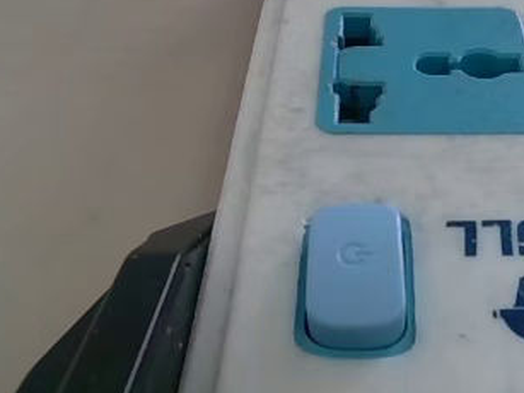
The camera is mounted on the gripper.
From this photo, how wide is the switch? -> 1.1 cm
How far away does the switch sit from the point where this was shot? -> 7.1 cm
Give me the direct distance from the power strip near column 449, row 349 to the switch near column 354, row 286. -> 1.2 cm
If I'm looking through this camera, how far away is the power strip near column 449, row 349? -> 6.9 cm
